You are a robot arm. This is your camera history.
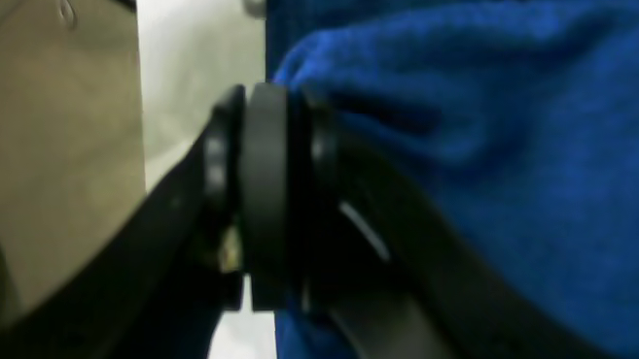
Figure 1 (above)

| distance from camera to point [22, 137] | 125.8 centimetres |
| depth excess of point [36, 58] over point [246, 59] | 105.7 centimetres |
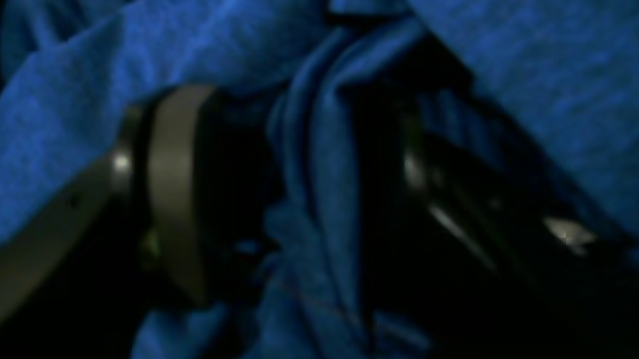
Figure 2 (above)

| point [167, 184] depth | 8.2 centimetres |
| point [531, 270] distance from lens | 6.7 centimetres |
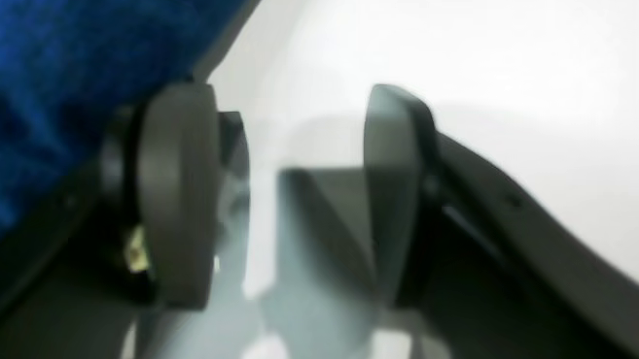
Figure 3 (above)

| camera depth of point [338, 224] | 12.7 centimetres |
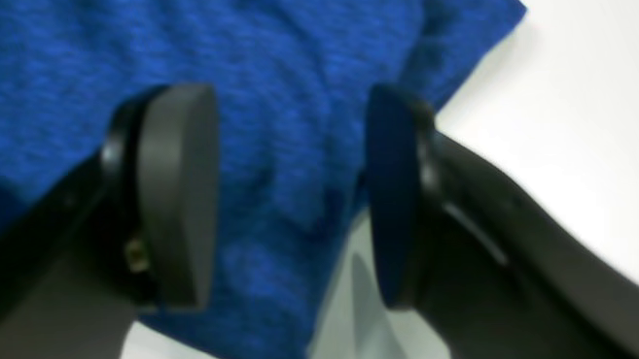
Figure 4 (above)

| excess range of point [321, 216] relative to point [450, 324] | 7.5 centimetres |
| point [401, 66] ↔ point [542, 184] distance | 5.6 centimetres |
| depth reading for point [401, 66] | 16.1 centimetres |
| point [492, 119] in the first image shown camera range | 15.6 centimetres |
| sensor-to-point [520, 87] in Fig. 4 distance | 16.5 centimetres |
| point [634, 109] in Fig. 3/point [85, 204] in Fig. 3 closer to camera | point [85, 204] in Fig. 3 |
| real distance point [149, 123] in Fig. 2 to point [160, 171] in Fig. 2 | 0.9 centimetres |
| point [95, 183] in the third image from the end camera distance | 8.3 centimetres |
